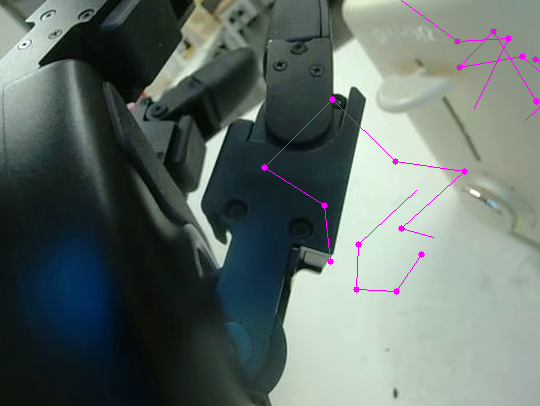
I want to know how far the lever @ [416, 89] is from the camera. The scene depth at the lever @ [416, 89] is 7.2 in.
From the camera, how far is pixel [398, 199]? From the viewpoint of this photo, pixel [398, 199] is 13.2 in away.
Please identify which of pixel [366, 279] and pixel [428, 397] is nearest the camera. Between pixel [428, 397] and pixel [366, 279], the nearer to the camera turns out to be pixel [428, 397].
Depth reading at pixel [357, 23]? The scene depth at pixel [357, 23] is 7.9 in.
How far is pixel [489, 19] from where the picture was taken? Seen from the camera, pixel [489, 19] lies at a depth of 5.6 in.
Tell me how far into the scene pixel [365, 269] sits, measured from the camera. Looking through the camera, pixel [365, 269] is about 12.2 in away.
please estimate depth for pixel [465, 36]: From the lens, pixel [465, 36] is about 6.0 in away.
